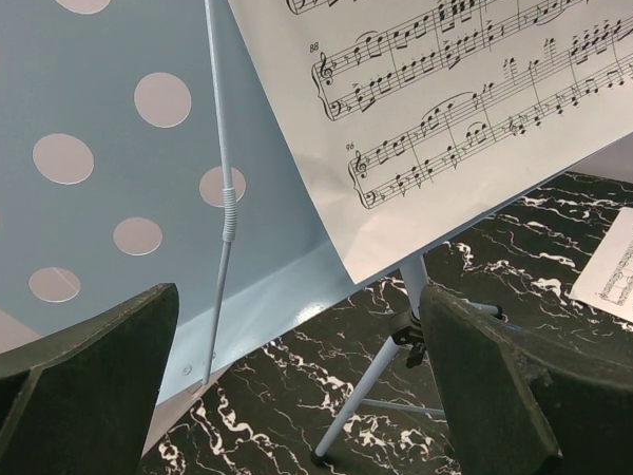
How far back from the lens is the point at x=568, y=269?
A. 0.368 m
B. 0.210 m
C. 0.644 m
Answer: C
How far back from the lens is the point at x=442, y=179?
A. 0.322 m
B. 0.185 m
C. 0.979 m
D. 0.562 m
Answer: B
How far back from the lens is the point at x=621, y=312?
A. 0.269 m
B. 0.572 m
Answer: B
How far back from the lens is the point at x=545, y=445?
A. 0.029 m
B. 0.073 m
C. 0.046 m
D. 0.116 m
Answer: B
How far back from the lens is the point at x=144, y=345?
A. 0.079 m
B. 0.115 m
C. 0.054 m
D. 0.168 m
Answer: B
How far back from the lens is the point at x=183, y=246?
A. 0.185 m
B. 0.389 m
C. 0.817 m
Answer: A
